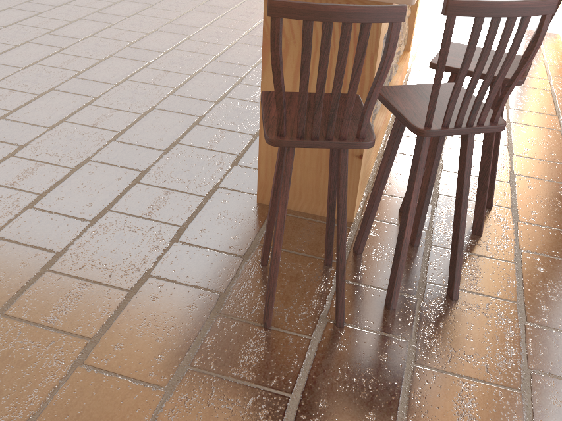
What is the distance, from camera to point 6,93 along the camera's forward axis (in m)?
4.20

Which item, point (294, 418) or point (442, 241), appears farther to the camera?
point (442, 241)

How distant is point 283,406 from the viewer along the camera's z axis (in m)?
2.09

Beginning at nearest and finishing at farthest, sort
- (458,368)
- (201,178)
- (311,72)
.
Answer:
(458,368), (311,72), (201,178)

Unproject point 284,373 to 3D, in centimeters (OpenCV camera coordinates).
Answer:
(1, 61, 222)

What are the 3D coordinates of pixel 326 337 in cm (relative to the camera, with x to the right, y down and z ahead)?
(18, 52, 238)

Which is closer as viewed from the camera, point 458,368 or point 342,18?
point 342,18

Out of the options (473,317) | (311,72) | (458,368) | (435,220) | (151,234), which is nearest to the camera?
(458,368)

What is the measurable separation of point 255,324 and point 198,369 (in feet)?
1.05

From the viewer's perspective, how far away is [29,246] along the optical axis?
2.77m

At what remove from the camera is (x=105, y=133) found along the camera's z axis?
378 cm

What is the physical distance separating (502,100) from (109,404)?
1.77 m

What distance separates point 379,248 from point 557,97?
2788mm

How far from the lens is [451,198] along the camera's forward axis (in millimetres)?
3324

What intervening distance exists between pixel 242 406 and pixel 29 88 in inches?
127

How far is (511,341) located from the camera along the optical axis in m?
2.41

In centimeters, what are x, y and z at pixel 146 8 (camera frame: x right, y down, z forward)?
(-144, -216, 623)

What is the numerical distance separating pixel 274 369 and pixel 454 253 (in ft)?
3.02

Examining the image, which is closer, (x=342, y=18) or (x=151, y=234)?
(x=342, y=18)

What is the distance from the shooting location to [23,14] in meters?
5.83

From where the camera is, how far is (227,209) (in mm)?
3116

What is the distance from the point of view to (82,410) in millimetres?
2040

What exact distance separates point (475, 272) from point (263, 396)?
4.08 ft
